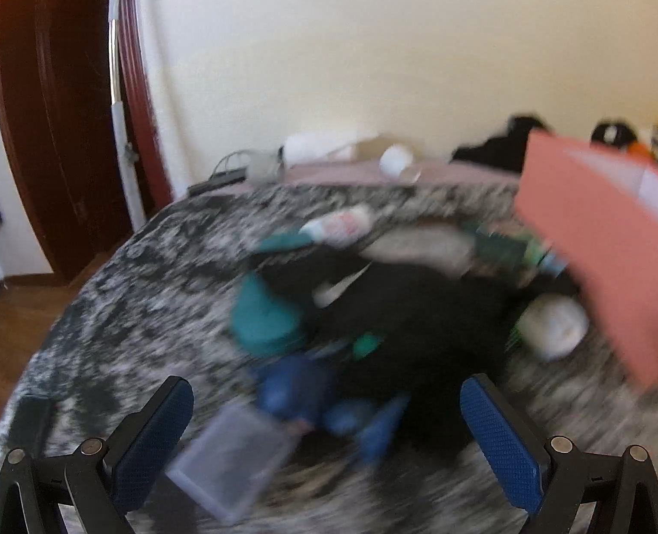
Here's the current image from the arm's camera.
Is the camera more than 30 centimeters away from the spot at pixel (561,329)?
No.

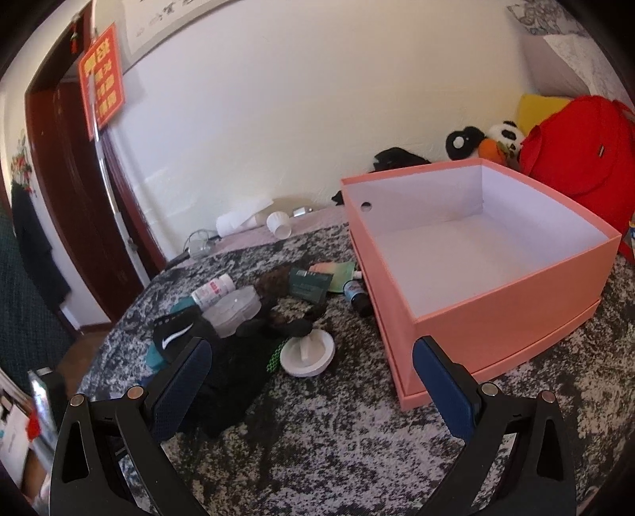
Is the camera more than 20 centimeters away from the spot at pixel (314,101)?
Yes.

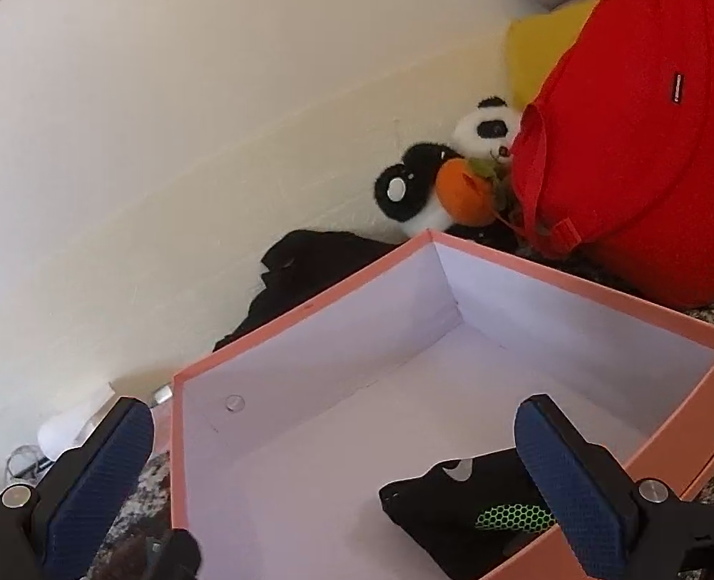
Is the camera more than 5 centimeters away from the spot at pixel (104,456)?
Yes.

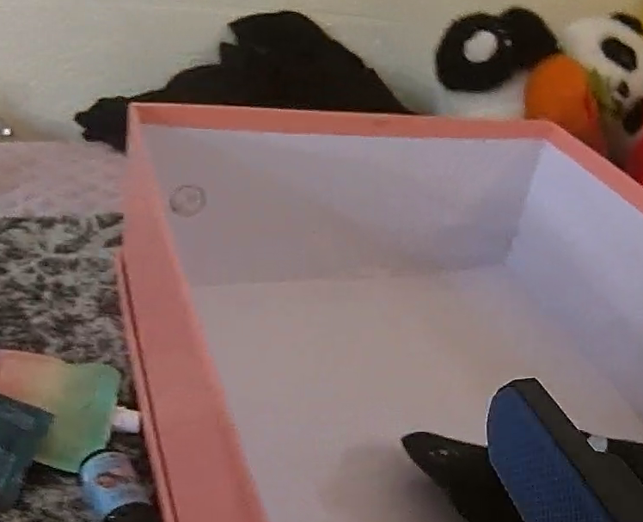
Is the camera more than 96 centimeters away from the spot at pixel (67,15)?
No.

